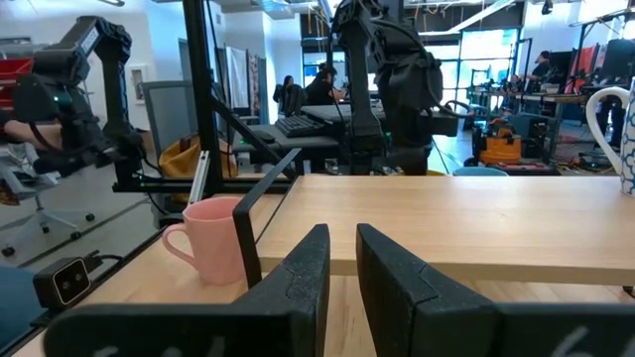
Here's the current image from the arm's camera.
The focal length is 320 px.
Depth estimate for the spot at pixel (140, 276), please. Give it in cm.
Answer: 46.0 centimeters.
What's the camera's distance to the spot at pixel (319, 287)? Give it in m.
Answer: 0.066 meters.
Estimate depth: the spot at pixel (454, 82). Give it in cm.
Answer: 428.0 centimeters.
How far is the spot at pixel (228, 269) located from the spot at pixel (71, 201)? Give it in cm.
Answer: 316.7 centimeters.
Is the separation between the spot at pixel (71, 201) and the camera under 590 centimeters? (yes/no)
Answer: Yes.
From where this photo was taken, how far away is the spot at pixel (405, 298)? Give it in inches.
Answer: 2.5 inches.
